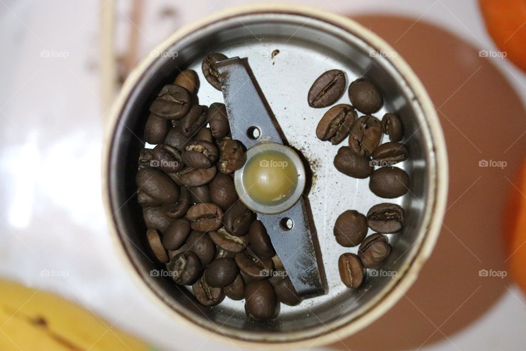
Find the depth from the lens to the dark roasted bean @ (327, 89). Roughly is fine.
Around 6 inches.

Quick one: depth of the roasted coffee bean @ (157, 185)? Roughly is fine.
Around 6 inches.

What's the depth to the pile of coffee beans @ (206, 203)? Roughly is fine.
Around 6 inches.

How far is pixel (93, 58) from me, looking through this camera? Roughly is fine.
Around 7 inches.

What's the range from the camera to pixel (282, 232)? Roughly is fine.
Around 6 inches.

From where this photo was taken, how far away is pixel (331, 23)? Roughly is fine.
Around 5 inches.

